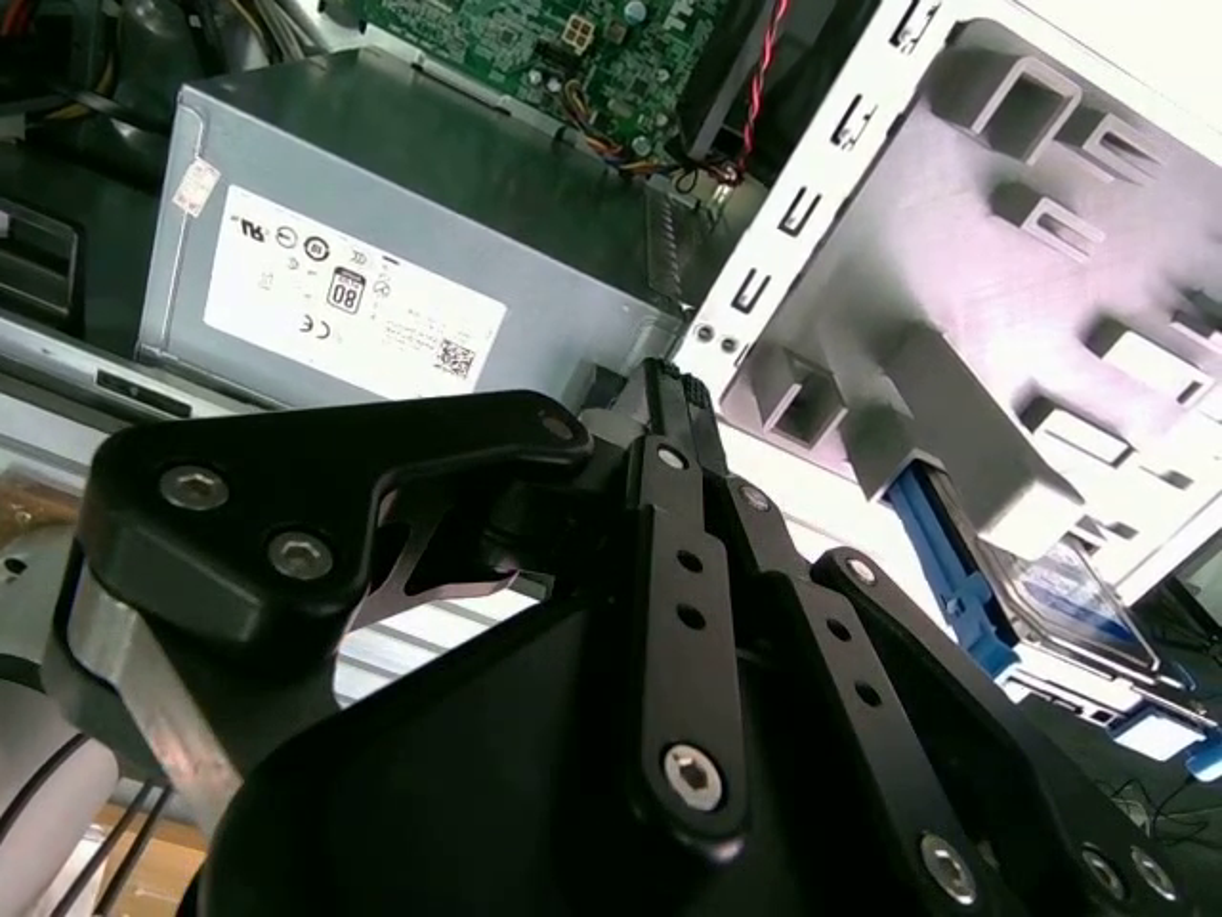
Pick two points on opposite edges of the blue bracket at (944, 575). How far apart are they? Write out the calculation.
True size: about 1.9 cm
Endpoints: (930, 583), (971, 563)
Size in the image = sqrt((971 - 930)^2 + (583 - 563)^2) = 46 px
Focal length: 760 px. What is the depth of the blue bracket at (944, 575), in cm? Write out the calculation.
Depth = focal length * true size / size in the image = 760 * 1.9 / 46 = 31.4 cm
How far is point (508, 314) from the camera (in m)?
0.21
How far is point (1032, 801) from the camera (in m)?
0.08
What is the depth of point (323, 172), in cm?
19.1
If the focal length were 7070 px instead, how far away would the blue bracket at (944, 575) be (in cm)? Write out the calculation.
Depth = focal length * true size / size in the image = 7070 * 1.9 / 46 = 292.0 cm
